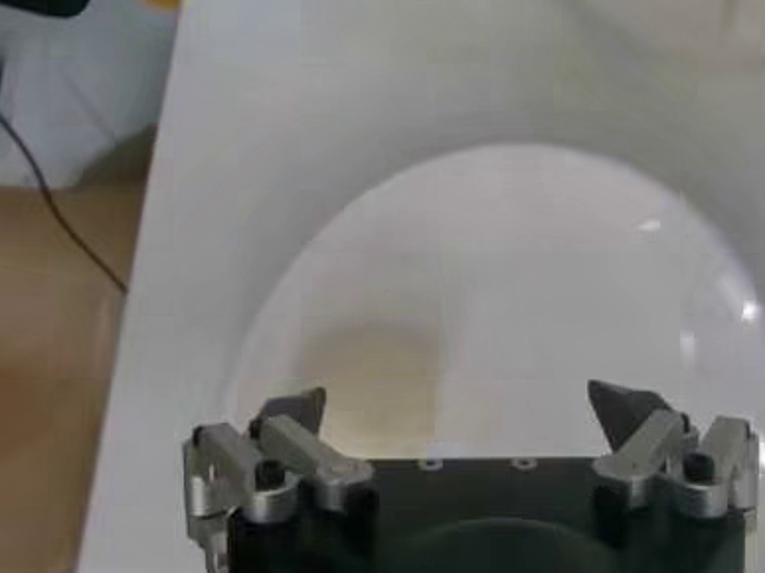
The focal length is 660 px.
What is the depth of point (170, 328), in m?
0.338
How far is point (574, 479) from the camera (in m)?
0.159
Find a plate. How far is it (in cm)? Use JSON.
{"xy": [588, 271], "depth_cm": 37.2}
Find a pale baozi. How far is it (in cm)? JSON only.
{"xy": [370, 378], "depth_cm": 35.2}
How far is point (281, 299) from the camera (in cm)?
32.3
